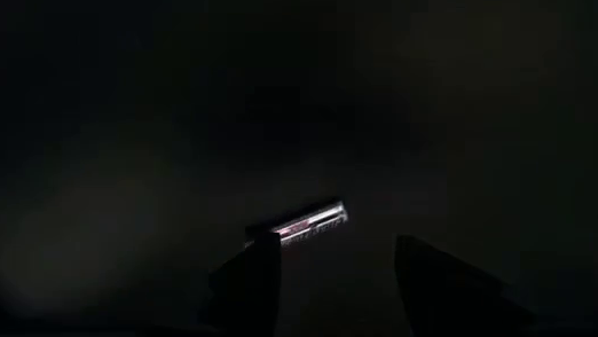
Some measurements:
Q1. Does the dark battery at (306, 224) fall at a range of less than 30cm from the camera?
A) No
B) Yes
A1. B) Yes

Q2. Does the spot at pixel (337, 320) fall at a range of less than 8.3cm from the camera?
A) Yes
B) No
A2. B) No

Q3. Does the spot at pixel (214, 240) fall at a range of less than 20cm from the camera?
A) No
B) Yes
A3. B) Yes

